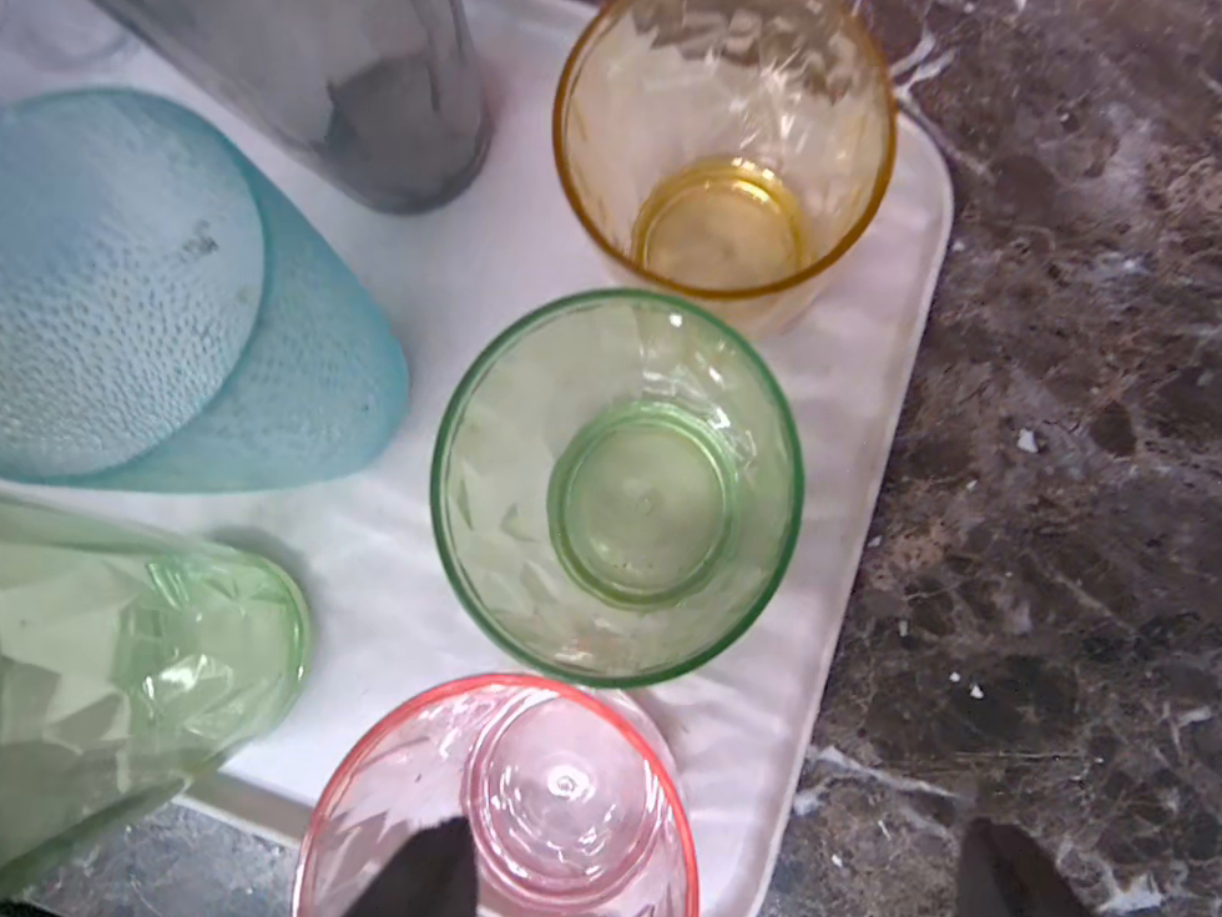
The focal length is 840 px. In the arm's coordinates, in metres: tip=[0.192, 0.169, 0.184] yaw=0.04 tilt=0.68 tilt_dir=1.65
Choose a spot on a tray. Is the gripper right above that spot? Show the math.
Tray: at (459, 268)
Where the gripper would land: (716, 688)
Offset right in the picture ≈ -0.089 m
Offset up in the picture ≈ 0.131 m
Picture right, in the arm's axes = (cos(yaw), sin(yaw)) = (cos(0.04), sin(0.04)) = (0.999, 0.040)
Picture up, in the arm's axes = (-sin(yaw), cos(yaw)) = (-0.040, 0.999)
Move = offset right × picture right + offset up × picture up = -0.089 × (0.999, 0.040) + 0.131 × (-0.040, 0.999) = (-0.094, 0.127) m
New position = tip + move = (0.192, 0.169) + (-0.094, 0.127) = (0.098, 0.296) m
Distance to move = √((-0.094)² + 0.127²) = 0.158 m
Lined up (within 0.02 m)? 0.158 ≥ 0.02, so no
